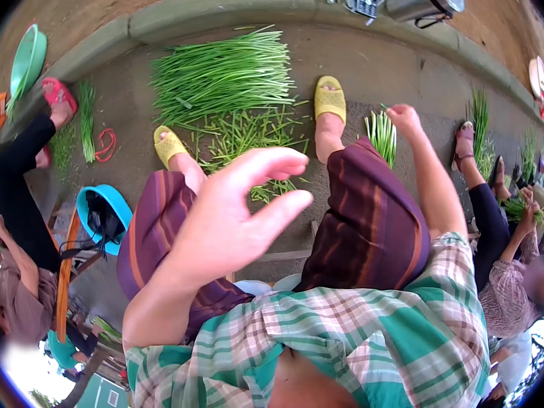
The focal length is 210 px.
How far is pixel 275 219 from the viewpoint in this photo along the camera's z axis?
0.552 feet

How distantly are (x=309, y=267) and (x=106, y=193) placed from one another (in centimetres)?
75.1

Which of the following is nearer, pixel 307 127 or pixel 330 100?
pixel 330 100

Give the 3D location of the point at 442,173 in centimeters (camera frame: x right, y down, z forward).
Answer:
(31.8, -5.3, 29.2)

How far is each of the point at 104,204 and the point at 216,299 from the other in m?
0.69

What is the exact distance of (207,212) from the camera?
15.0cm

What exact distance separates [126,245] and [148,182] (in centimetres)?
15.1

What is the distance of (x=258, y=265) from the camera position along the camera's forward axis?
0.85 metres

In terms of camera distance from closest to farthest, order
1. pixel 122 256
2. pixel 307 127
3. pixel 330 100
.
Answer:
pixel 122 256 → pixel 330 100 → pixel 307 127

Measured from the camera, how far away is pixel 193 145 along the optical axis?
614mm

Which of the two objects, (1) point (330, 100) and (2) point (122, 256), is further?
(1) point (330, 100)

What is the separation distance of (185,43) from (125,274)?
62.7 cm

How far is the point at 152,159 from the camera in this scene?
0.63 metres

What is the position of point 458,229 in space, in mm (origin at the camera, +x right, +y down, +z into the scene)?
(293, 44, 230)

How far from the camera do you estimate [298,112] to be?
0.58 meters

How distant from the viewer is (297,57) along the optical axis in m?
0.50

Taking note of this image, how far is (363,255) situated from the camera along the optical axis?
248mm

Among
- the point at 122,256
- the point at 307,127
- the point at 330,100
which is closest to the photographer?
the point at 122,256

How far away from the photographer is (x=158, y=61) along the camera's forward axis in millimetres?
470

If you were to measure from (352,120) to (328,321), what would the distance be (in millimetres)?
588

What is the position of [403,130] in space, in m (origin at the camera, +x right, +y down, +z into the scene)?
(0.291, -0.159, 0.376)

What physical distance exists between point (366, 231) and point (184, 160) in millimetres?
535
